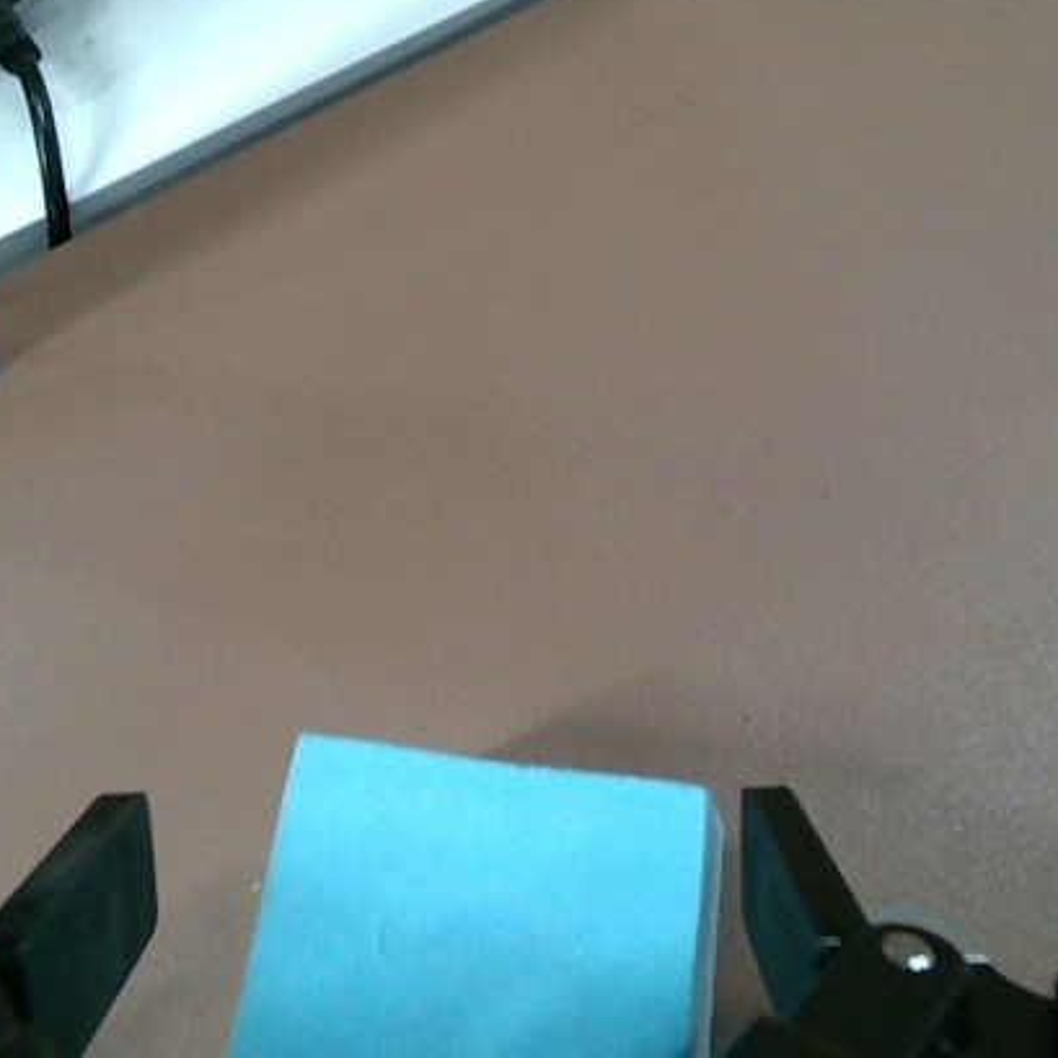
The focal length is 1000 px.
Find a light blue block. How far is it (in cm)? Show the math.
Position in the image: (461, 909)
Edges: (264, 895), (713, 923)
Apparent size = sqrt((713 - 264)^2 + (923 - 895)^2) = 450 px
Physical size ≈ 6.3 cm
Depth = focal length * physical size / apparent size = 1000 * 6.3 / 450 = 14.0 cm
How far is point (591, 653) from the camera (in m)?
0.202
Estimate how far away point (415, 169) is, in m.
0.268
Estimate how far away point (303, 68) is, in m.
0.308
